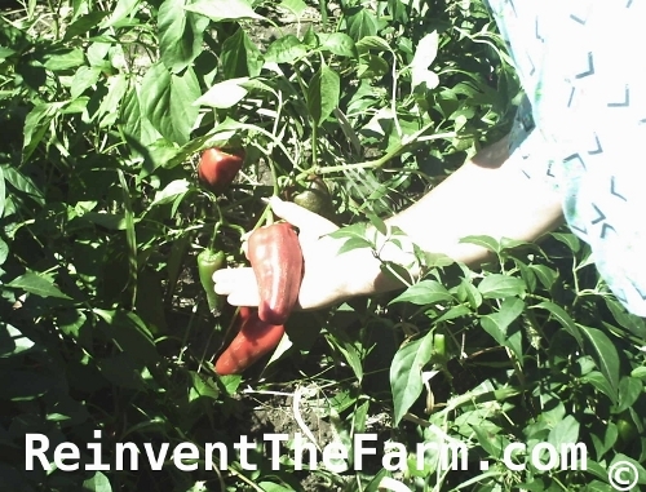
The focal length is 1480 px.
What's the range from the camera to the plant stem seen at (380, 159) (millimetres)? about 1730mm
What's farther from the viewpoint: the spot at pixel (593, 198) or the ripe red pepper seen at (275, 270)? the ripe red pepper seen at (275, 270)
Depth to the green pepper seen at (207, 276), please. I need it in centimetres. about 169.8cm
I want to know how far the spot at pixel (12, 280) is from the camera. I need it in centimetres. about 147.9cm
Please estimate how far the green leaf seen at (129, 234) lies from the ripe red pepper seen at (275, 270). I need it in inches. about 6.5in
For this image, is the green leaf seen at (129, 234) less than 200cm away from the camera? yes
